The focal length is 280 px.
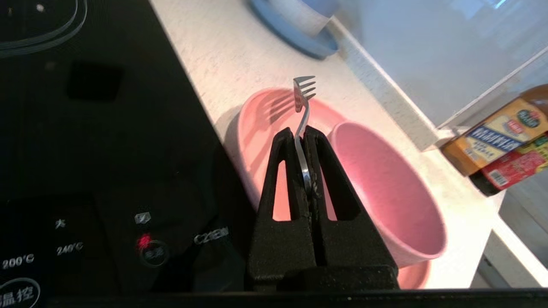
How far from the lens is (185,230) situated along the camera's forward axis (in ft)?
0.470

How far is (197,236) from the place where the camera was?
14.5cm

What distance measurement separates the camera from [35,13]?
17.4 centimetres

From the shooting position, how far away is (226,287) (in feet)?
0.455

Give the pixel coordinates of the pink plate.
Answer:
(257,128)

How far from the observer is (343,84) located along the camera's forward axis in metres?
0.452

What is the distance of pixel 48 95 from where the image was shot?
5.68 inches

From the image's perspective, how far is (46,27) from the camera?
0.171m

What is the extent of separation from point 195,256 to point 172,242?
0.045ft

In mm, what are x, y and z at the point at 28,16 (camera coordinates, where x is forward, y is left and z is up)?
(169, 151, 87)

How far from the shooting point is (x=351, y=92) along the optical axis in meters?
0.453

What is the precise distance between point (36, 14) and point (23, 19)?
0.034 ft

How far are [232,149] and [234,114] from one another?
0.045 m

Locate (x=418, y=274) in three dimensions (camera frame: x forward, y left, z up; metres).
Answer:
(0.204, -0.107, -0.087)
